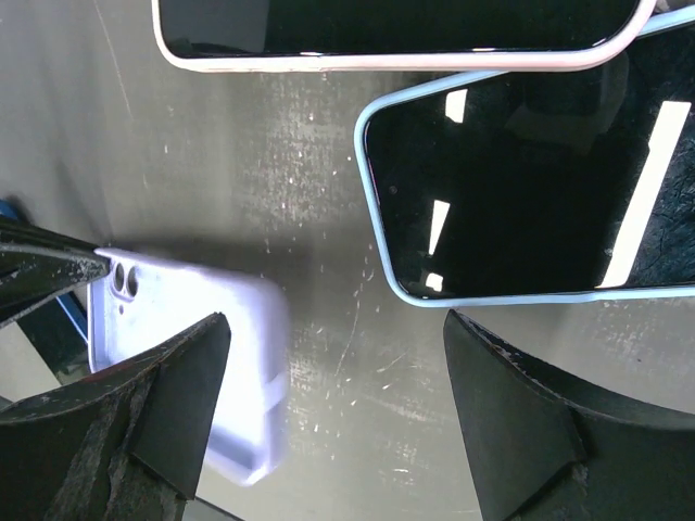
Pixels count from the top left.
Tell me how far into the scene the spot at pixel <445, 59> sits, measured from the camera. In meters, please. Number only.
0.115

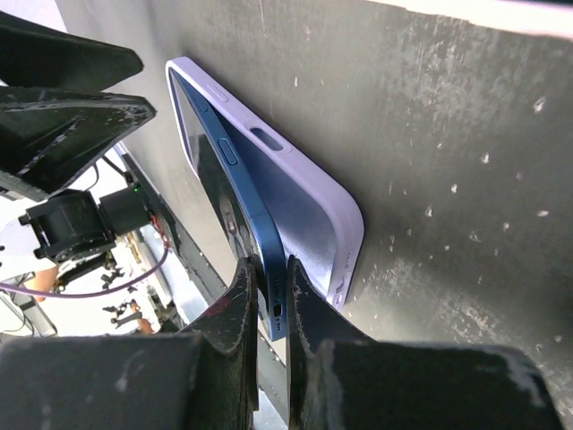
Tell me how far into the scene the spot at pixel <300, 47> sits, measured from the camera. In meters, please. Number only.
0.113

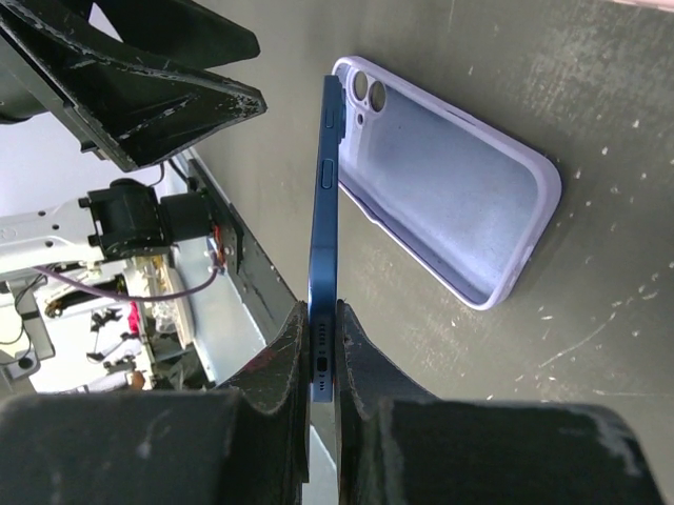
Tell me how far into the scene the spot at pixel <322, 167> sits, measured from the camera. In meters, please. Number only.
0.143

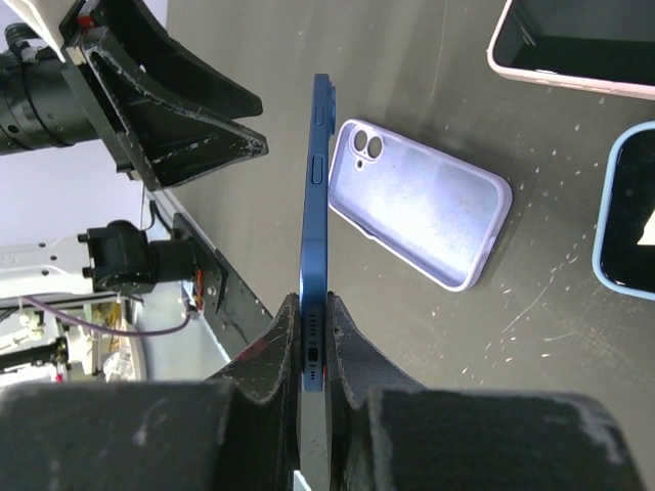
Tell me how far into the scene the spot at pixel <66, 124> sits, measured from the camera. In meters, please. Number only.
0.251

